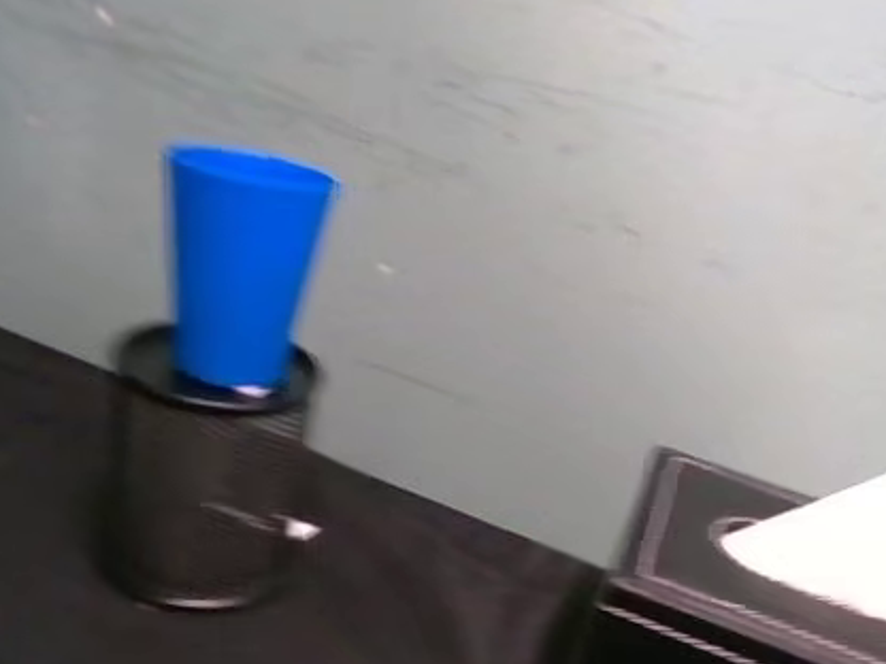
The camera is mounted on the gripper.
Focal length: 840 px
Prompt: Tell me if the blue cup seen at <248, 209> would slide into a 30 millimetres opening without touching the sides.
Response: nope

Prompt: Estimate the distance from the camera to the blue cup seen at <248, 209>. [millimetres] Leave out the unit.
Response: 291

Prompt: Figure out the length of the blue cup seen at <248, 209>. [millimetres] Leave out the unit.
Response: 96

